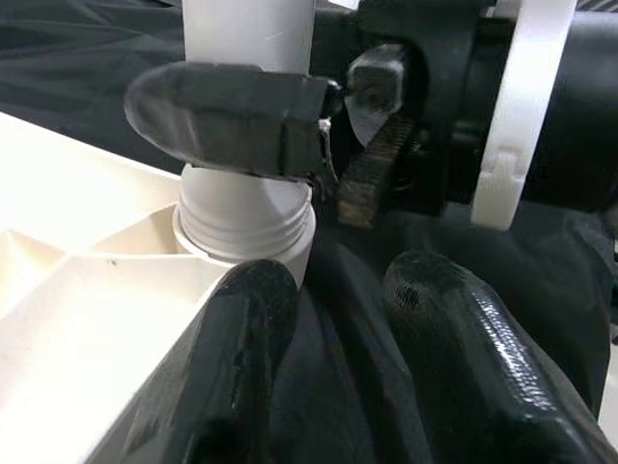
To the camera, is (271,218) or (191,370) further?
(271,218)

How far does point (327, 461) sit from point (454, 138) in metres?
0.132

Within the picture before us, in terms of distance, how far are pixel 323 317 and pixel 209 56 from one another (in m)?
0.137

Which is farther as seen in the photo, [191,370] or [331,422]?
[331,422]

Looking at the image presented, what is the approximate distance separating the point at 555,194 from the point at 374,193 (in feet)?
0.141

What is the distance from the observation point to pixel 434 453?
0.237 ft

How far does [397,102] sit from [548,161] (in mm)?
36

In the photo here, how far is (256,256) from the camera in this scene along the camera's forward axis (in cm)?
15.5

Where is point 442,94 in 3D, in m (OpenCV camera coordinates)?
(0.029, -0.029, 0.100)

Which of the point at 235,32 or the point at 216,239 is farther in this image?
the point at 216,239

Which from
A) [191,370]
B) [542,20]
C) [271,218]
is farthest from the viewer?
[271,218]

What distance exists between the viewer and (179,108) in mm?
107

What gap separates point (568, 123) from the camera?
0.097 metres

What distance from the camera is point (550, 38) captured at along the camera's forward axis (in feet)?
0.281

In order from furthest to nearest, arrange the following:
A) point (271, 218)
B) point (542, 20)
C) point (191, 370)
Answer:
point (271, 218) → point (542, 20) → point (191, 370)

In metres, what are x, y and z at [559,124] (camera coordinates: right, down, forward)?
(0.052, -0.022, 0.097)

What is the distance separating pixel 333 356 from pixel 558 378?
0.495 ft

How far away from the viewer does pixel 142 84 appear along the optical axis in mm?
112

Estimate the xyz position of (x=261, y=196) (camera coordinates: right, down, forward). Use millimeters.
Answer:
(-15, -11, 146)

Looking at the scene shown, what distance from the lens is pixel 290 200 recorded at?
0.500 ft

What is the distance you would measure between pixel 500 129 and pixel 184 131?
0.069m

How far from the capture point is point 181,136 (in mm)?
111

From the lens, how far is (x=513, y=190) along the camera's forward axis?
95 millimetres
